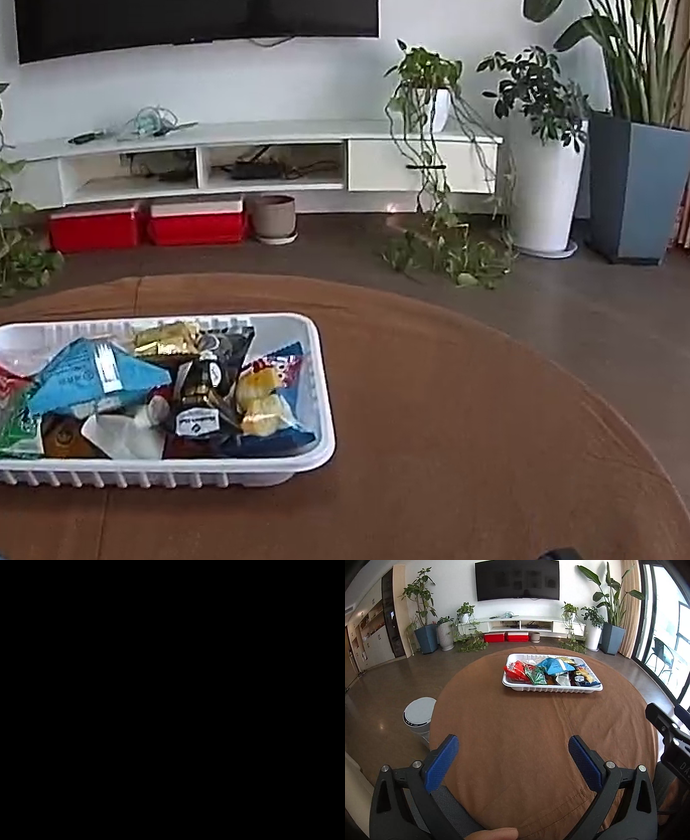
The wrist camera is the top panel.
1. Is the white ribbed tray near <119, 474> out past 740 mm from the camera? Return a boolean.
false
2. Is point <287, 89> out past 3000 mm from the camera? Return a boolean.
false
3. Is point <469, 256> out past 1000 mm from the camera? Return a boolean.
true
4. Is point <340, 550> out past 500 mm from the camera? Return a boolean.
false
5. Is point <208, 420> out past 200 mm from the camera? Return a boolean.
true
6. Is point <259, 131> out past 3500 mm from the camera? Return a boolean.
false
